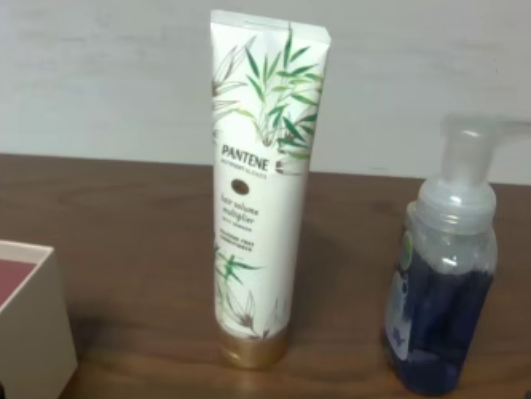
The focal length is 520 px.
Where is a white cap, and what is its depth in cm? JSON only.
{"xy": [458, 195], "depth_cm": 27.8}
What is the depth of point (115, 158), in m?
0.628
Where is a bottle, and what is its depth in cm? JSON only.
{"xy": [444, 273], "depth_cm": 28.3}
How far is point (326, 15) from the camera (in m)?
0.524
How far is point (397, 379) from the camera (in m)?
0.335
